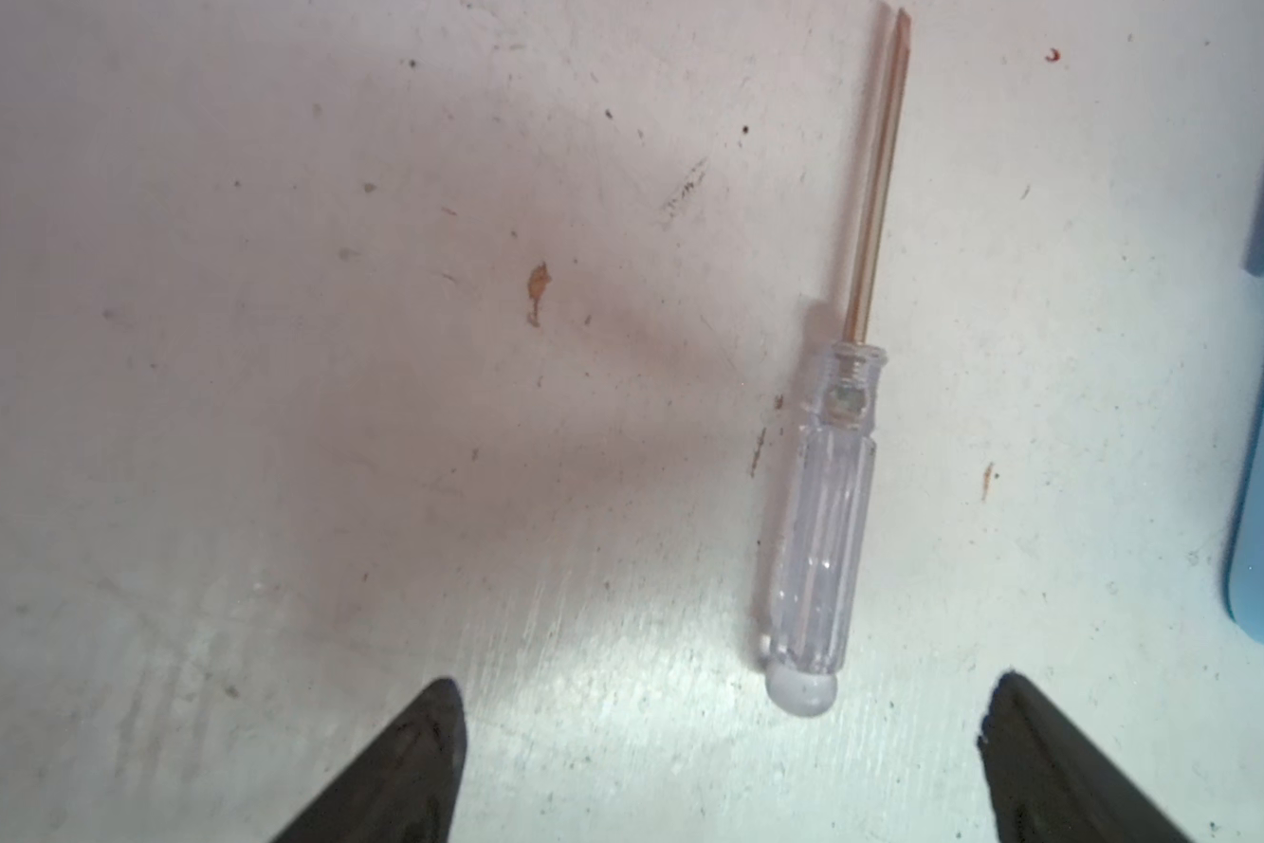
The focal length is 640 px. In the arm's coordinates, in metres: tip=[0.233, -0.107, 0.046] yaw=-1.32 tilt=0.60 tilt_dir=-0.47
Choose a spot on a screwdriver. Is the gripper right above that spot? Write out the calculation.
Screwdriver: at (818, 551)
Spot straight below the gripper: (632, 617)
Gap right in the picture ≈ 0.041 m
Gap up in the picture ≈ 0.009 m
Picture right, in the arm's axes = (cos(yaw), sin(yaw)) = (cos(-1.32), sin(-1.32)) = (0.248, -0.969)
Picture up, in the arm's axes = (-sin(yaw), cos(yaw)) = (0.969, 0.248)
Move = gap right · picture right + gap up · picture up = 0.041 · (0.248, -0.969) + 0.009 · (0.969, 0.248) = (0.019, -0.037) m
Goal = tip + move = (0.233, -0.107) + (0.019, -0.037) = (0.252, -0.144) m
Distance to move = √(0.019² + (-0.037)²) = 0.042 m
Lined up (within 0.02 m)? 0.042 ≥ 0.02, so no
